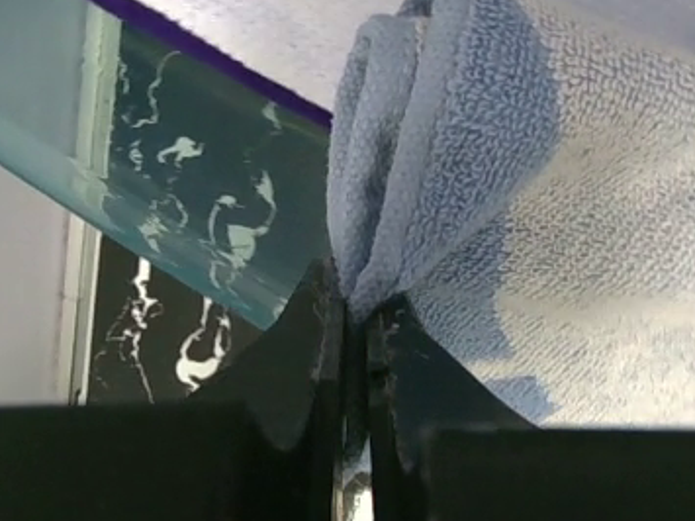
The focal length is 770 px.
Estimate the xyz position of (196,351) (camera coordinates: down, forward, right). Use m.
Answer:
(0.043, 0.375, -0.072)

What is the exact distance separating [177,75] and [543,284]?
223mm

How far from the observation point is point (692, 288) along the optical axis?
0.15 meters

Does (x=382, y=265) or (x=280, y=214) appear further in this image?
(x=280, y=214)

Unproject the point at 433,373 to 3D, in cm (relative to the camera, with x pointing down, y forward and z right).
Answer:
(1.3, 9.1, 1.0)

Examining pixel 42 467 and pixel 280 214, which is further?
pixel 280 214

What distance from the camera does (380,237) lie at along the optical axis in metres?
0.12

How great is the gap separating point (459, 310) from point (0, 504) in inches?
4.68

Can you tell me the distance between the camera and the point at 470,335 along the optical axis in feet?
0.49

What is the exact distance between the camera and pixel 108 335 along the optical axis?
0.39 meters

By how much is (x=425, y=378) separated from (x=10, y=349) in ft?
1.25

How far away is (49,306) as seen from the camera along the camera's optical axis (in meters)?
0.40

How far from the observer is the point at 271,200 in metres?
0.33

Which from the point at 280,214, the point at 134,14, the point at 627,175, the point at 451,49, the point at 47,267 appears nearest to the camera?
the point at 451,49

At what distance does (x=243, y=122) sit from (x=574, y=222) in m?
0.20

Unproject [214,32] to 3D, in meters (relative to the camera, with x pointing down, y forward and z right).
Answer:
(-0.081, 0.264, -0.047)

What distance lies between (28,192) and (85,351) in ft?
0.29

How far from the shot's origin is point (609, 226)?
0.14 metres

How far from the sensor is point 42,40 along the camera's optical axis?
0.31 meters

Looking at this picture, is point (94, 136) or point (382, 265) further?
point (94, 136)

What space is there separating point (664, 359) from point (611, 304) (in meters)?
0.02

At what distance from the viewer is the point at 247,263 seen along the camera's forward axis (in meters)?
0.35

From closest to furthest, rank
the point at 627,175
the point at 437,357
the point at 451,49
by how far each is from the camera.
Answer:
1. the point at 437,357
2. the point at 451,49
3. the point at 627,175
